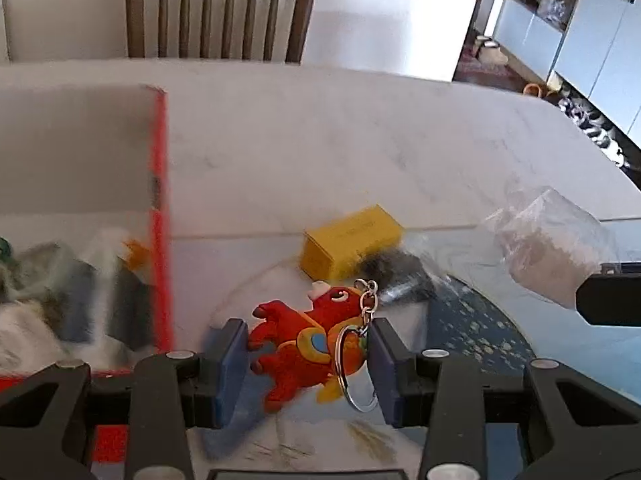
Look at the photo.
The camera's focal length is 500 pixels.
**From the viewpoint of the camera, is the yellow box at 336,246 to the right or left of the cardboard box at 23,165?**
right

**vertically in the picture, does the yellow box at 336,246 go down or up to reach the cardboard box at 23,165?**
up

